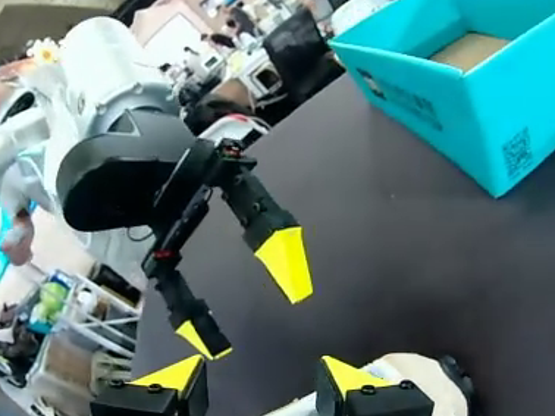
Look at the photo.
| nearer item, the spot at [115, 263] vs the spot at [388, 88] | spot at [388, 88] |
| sensor-to-spot at [210, 187] distance (cm) | 18.3 |
| depth of the spot at [516, 280] (cm) | 20.2 |
| the spot at [115, 263] to the spot at [124, 315] dist (cm) | 147.6 |
